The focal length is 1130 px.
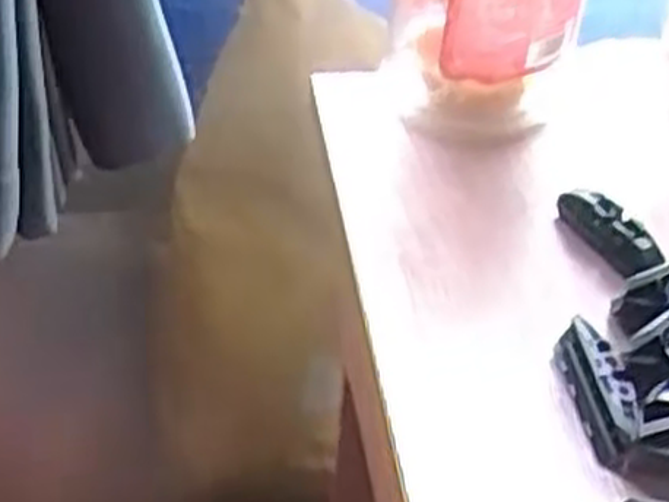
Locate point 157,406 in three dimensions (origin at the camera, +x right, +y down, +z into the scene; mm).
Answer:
(-189, 166, 1234)

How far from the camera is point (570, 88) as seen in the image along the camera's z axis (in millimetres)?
674

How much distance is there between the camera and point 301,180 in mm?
1119

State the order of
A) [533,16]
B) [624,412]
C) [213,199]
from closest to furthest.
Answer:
[624,412] → [533,16] → [213,199]

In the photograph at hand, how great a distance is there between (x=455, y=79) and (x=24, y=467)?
79.1 cm

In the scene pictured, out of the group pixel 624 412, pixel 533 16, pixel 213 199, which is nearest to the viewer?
pixel 624 412

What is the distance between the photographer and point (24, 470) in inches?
48.57

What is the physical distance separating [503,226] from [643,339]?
0.112 meters

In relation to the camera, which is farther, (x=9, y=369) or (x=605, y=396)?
(x=9, y=369)

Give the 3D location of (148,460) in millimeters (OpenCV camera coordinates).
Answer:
(-200, 225, 1245)

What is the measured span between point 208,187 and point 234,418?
0.259 m

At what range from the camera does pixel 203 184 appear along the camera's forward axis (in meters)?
1.135

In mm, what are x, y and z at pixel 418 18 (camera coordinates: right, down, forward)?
(49, -137, 658)

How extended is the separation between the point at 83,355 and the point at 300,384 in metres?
0.231

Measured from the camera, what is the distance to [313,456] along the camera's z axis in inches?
48.46

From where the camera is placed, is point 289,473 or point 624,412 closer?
point 624,412

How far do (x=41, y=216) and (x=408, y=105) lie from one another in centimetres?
24.7

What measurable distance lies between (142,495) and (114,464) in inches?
1.78

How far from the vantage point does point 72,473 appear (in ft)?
4.069

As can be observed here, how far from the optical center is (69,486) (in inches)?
48.83

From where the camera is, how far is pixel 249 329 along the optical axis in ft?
3.934

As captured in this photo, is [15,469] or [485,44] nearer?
[485,44]

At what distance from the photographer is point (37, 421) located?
1224 mm
